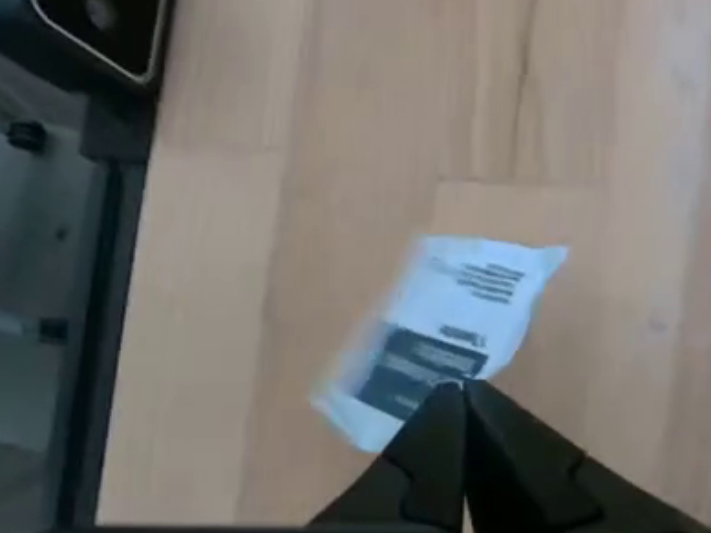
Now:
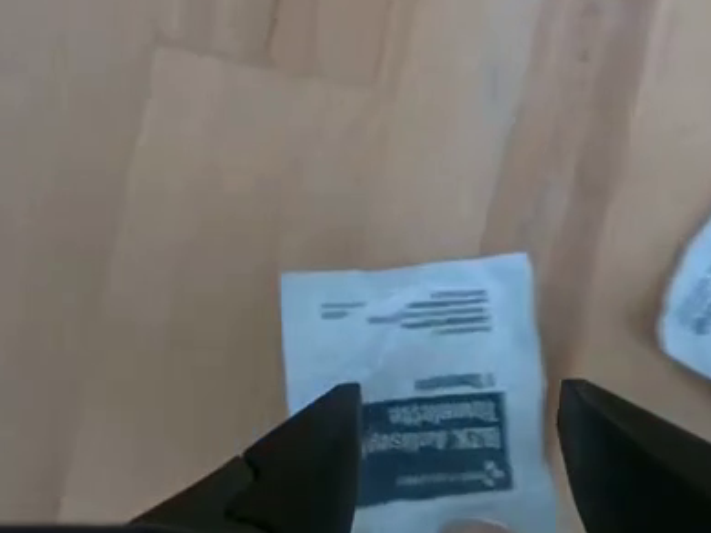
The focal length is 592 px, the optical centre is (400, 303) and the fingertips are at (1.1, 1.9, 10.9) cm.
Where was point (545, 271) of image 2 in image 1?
out of view
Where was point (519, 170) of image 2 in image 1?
[708, 234]
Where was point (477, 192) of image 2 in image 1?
[678, 255]
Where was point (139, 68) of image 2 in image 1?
[427, 198]
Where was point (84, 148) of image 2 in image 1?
[397, 256]
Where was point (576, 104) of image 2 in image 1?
out of view
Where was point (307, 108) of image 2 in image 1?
[544, 208]
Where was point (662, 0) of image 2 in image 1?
out of view
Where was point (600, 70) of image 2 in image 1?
out of view
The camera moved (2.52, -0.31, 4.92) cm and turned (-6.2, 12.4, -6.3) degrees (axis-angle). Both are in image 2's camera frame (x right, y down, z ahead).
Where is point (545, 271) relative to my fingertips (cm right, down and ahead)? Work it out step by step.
Match in image 1: out of view, so can't triangulate
Depth by eye: about 11.6 cm
Right of the camera = (x - centre x) * depth / focal length = (545 - 400) * 11.6 / 592 = 2.8 cm
Down from the camera = (y - centre y) * depth / focal length = (271 - 303) * 11.6 / 592 = -0.6 cm
Offset = (right, down, depth) - fingertips = (2.8, -0.6, 11.6) - (1.1, 1.9, 10.9) = (1.7, -2.5, 0.7) cm
Would closing now pinch that exact spot? no
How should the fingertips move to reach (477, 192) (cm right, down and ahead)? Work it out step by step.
Match in image 1: (678, 255)
Lens distortion: small
With the camera's turn undone = (678, 255) rotated by (6.2, -12.4, 6.3) degrees = (543, 218)
Disparity in x = 543 - 477 = 66 px
Pixels from centre = 543 - 400 = 143 px
Depth = (focal length * move right - pixels from centre * move ahead) / disparity = (592 * 2.52 - 143 * 4.92) / 66 = (1491.84 - 703.56) / 66 = 788.28 / 66 = 11.9 cm
Right of the camera = (x - centre x) * depth / focal length = (477 - 400) * 11.9 / 592 = 1.5 cm
Down from the camera = (y - centre y) * depth / focal length = (192 - 303) * 11.9 / 592 = -2.2 cm
Offset = (right, down, depth) - fingertips = (1.5, -2.2, 11.9) - (1.1, 1.9, 10.9) = (0.4, -4.1, 1.0) cm
Would closing now pinch that exact spot? no
